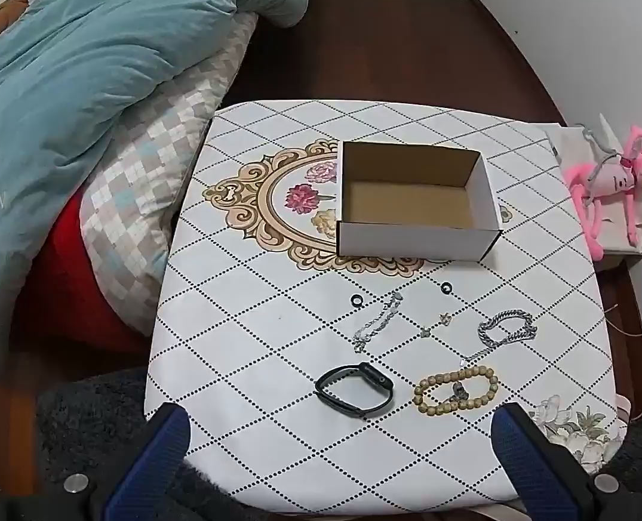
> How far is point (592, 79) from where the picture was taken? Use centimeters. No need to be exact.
Around 87 cm.
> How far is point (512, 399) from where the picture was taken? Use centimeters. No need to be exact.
Around 34 cm.
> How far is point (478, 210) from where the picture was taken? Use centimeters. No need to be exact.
Around 43 cm.
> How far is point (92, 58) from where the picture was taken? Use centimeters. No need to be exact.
Around 40 cm.
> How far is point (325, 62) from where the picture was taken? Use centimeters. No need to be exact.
Around 138 cm.
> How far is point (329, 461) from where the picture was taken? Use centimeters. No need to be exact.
Around 32 cm.
